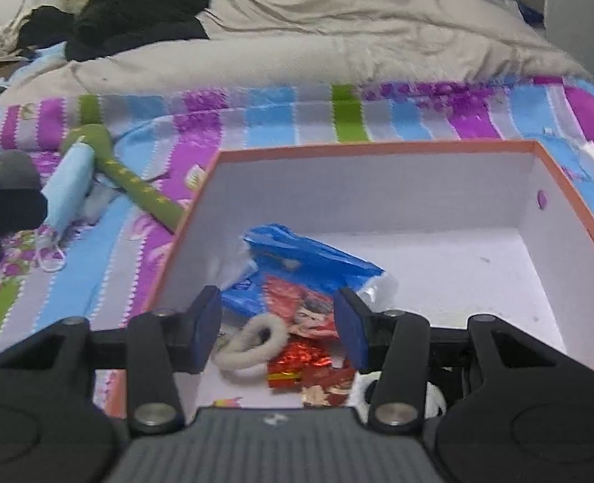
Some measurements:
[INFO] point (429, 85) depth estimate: 65 cm
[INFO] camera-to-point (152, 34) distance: 89 cm
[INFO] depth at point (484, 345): 8 cm
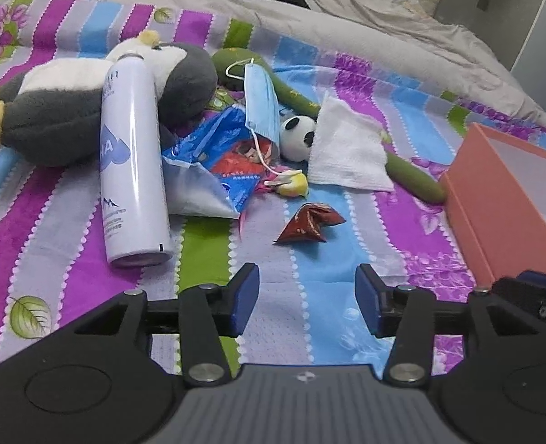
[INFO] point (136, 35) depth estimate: 52 cm
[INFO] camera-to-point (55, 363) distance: 6 cm
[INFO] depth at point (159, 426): 5 cm
